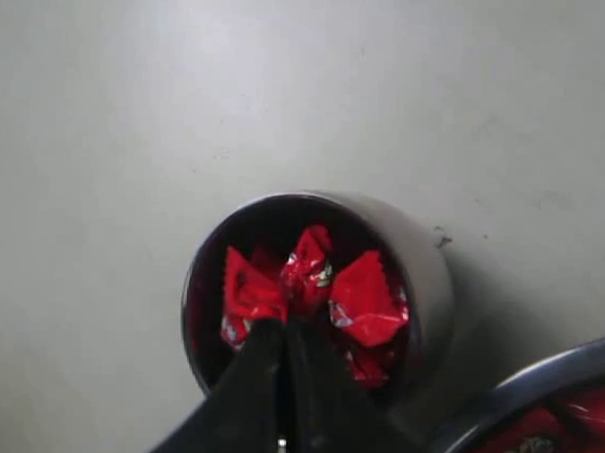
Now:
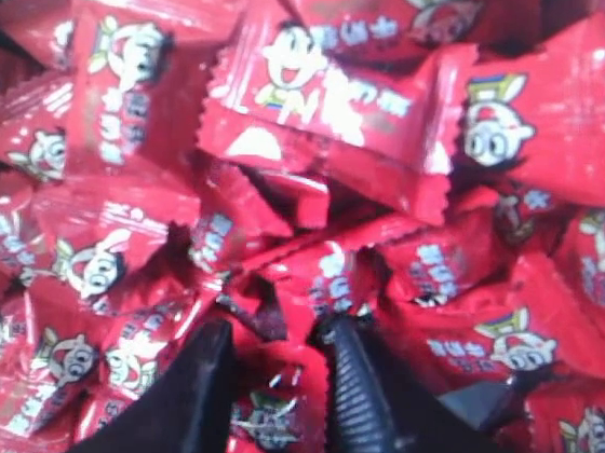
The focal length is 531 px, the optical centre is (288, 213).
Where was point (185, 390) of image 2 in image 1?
on the gripper
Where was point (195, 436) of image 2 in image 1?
on the gripper
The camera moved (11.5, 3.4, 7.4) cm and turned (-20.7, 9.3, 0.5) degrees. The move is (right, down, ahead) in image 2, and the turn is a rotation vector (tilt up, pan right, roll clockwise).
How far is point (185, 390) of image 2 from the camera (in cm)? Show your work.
Same point in image 1: it moves with the camera, so can't triangulate
Estimated depth ≈ 8.4 cm
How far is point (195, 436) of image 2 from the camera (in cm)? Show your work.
Same point in image 1: it moves with the camera, so can't triangulate
Estimated depth ≈ 7.2 cm
